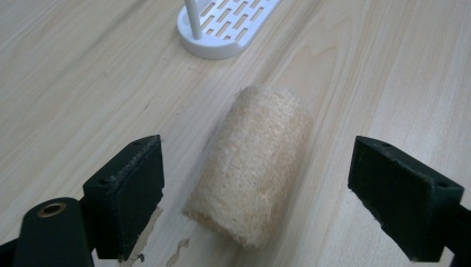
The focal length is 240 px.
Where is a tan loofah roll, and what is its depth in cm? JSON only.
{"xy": [236, 200], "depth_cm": 11.0}
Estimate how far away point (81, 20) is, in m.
0.23
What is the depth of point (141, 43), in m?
0.22
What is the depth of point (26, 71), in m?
0.21
